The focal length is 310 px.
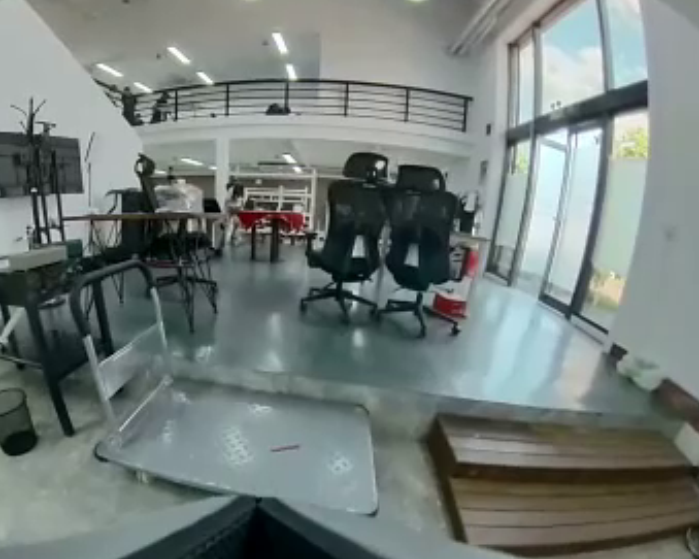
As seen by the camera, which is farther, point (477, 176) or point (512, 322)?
point (477, 176)

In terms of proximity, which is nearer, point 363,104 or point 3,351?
point 3,351

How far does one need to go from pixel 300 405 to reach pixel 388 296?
5.925ft

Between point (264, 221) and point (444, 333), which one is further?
point (264, 221)

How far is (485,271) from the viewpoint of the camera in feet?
20.534

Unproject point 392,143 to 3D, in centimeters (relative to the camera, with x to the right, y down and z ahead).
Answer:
(96.5, -281.9, 662.5)

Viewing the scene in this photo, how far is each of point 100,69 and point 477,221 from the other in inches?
360.68

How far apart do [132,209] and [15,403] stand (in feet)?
11.022

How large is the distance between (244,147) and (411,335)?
6446mm

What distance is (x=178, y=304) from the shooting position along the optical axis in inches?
88.17

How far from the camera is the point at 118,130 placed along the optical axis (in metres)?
3.829

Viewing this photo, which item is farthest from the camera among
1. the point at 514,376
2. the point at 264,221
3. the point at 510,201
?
the point at 510,201

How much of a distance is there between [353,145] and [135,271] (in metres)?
5.567

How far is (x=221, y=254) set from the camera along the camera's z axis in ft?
15.736

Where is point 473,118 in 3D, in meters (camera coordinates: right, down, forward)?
(2.719, -3.425, 6.646)

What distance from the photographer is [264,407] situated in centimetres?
132.6

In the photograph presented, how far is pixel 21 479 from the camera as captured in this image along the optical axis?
654mm

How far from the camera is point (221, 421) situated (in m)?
1.163

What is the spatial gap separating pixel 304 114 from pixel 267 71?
159.4 centimetres

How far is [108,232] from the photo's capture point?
11.821 ft

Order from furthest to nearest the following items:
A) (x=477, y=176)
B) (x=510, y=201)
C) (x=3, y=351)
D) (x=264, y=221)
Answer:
(x=477, y=176)
(x=510, y=201)
(x=264, y=221)
(x=3, y=351)

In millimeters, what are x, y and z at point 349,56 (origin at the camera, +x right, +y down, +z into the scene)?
(231, -4808, 6404)

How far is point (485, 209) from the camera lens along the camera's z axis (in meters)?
6.037
